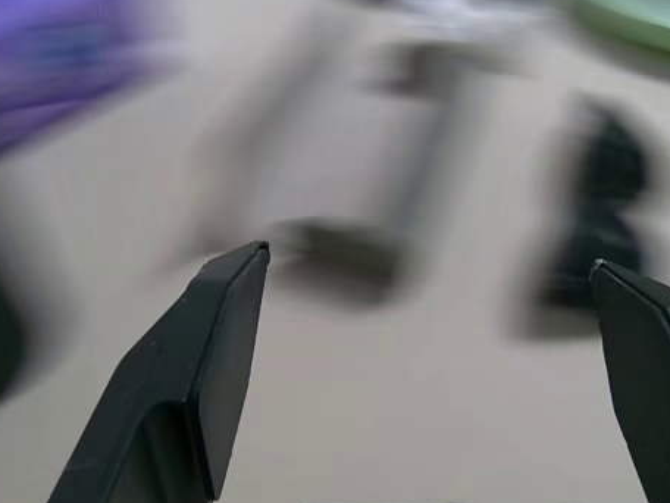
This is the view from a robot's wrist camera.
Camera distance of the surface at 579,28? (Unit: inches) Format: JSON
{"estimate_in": 15.6}
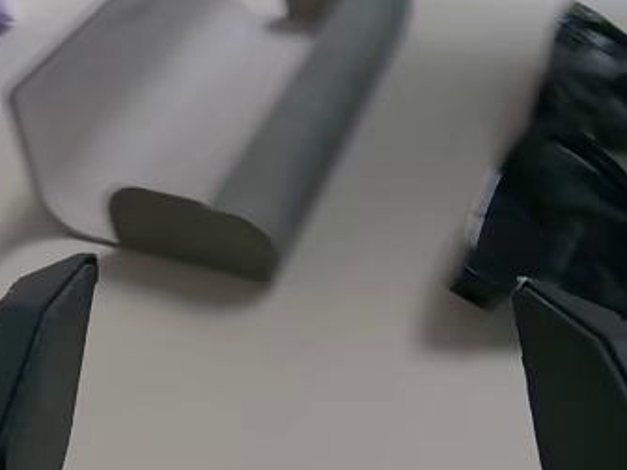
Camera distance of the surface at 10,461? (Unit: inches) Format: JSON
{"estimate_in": 3.0}
